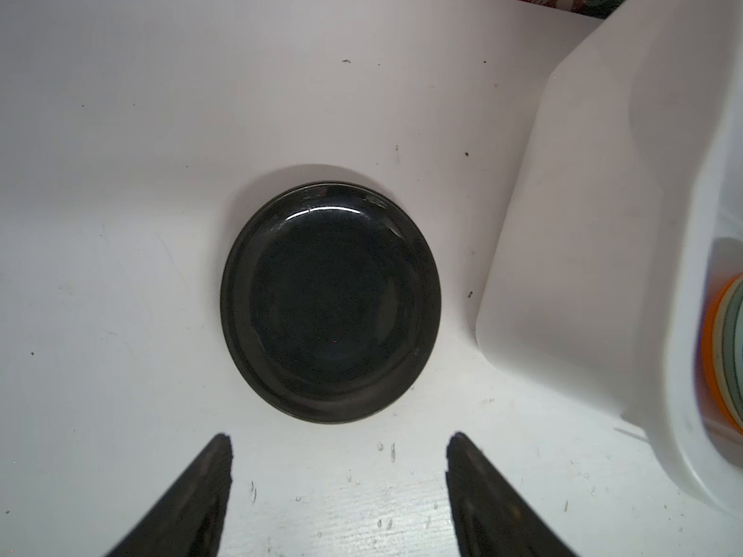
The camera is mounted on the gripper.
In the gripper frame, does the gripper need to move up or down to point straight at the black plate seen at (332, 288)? down
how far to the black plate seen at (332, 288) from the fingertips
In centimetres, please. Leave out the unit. 13.6
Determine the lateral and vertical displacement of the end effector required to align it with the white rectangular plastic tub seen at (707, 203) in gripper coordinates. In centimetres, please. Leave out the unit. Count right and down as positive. 13.4, -5.5
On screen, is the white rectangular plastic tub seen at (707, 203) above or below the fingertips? above
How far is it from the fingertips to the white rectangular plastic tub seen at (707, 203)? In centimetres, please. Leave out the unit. 15.3
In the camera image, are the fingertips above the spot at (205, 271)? no
